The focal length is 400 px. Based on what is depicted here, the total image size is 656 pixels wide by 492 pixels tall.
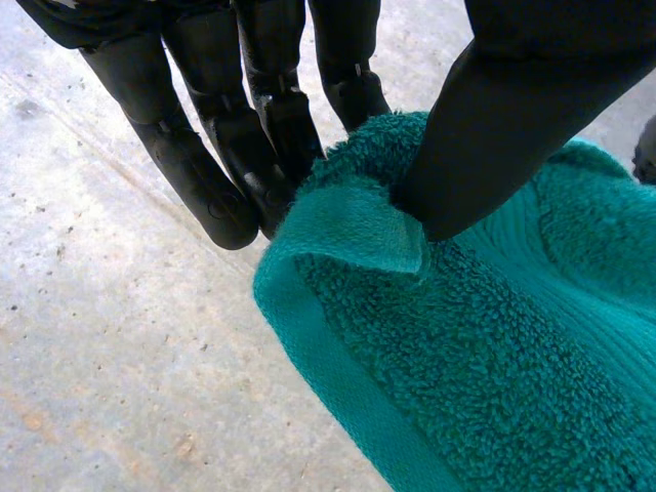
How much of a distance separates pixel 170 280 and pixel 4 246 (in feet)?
0.852

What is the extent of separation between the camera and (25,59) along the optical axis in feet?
2.427

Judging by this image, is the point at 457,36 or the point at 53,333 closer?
the point at 53,333

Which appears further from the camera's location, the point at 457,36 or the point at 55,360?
the point at 457,36

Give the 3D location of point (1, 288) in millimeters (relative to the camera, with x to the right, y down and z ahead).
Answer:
(-493, 59, 600)

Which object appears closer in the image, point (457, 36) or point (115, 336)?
point (115, 336)

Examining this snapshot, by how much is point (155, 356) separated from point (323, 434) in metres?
0.275

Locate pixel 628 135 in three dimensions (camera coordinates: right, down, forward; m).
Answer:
(0.605, -0.229, 0.804)

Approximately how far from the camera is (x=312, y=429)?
23.16 inches

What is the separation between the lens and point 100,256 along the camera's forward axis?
0.636 meters

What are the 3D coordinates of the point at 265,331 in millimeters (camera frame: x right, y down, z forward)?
(-99, 129, 633)

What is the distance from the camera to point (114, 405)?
565 mm

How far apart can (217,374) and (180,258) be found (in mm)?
195

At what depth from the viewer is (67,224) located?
0.646 m

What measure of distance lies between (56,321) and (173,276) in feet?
0.580

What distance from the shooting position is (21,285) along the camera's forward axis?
60.5cm

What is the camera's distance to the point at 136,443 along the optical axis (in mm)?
551

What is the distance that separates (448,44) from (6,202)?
875 millimetres

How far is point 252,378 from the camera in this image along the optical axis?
23.82 inches

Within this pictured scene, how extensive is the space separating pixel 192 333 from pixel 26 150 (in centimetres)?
43.3

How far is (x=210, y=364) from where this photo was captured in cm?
60.4
